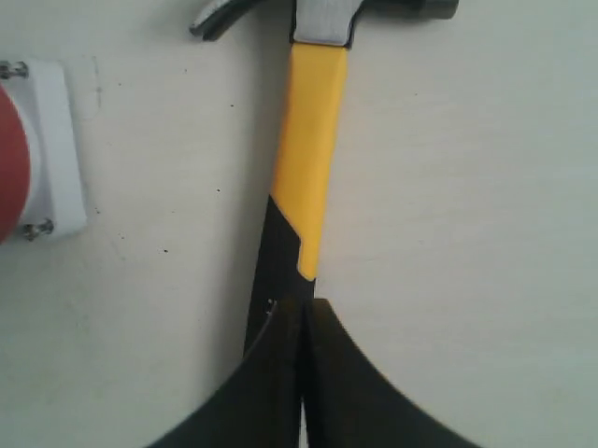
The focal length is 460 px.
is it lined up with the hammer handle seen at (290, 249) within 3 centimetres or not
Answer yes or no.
Yes
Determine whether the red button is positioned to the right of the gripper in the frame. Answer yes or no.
No
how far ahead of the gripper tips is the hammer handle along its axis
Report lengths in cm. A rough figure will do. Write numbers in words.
Nine centimetres
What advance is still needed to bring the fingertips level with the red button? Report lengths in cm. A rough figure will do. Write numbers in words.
Ten centimetres
